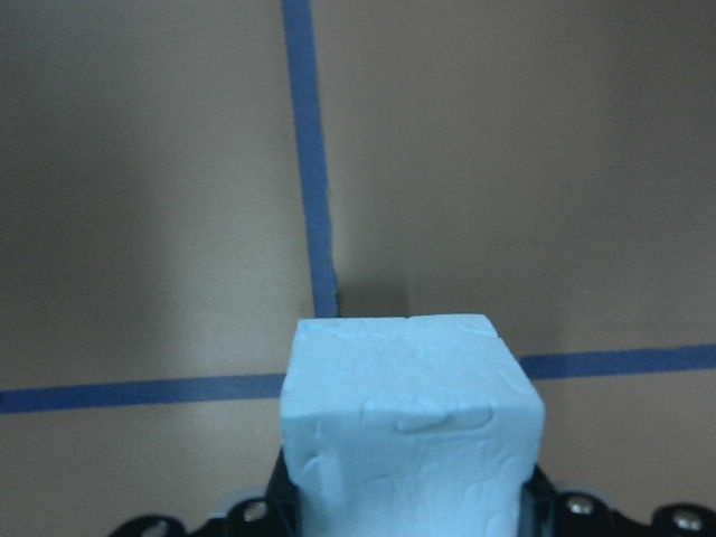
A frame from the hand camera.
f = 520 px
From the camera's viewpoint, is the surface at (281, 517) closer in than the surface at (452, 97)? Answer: yes
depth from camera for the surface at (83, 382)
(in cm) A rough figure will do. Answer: 21 cm
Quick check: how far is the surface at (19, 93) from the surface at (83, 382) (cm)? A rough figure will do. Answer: 11 cm
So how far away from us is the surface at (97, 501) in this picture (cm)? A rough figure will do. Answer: 22 cm
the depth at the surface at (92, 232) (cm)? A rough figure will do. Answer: 19 cm
